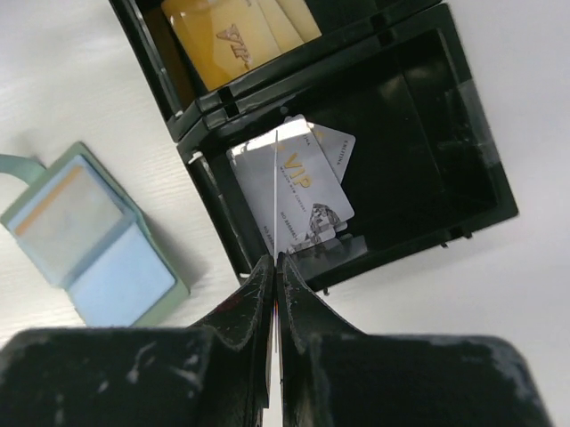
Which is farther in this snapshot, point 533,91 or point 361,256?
point 533,91

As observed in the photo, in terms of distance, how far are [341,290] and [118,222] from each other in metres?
0.19

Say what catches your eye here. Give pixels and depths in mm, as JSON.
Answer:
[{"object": "silvery-grey credit card", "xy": [275, 196], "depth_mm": 267}]

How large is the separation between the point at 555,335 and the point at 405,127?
0.688 ft

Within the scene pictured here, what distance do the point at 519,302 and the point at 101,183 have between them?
0.35 m

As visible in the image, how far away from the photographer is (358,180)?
0.27m

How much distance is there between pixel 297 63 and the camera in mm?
186

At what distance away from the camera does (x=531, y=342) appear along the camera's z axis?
282mm

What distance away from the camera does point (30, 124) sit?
285mm

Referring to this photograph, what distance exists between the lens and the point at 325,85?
0.21 meters

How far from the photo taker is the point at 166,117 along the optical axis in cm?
24.1

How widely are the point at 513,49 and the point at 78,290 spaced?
391 mm

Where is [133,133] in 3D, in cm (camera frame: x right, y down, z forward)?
(-12.2, -6.6, 27.9)

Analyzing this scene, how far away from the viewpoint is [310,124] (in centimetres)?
25.5

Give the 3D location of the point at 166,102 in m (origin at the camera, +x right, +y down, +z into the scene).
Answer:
(-0.081, -0.078, 0.237)

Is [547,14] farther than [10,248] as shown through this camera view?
No

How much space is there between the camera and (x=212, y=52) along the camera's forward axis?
0.831 ft

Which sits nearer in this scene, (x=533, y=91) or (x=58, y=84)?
(x=533, y=91)
